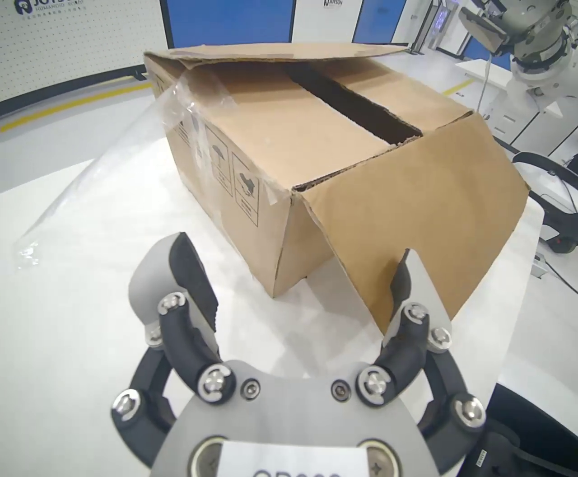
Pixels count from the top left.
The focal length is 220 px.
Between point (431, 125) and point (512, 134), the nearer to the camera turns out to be point (431, 125).
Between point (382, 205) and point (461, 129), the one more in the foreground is point (382, 205).
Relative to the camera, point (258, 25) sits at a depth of 7.0ft.
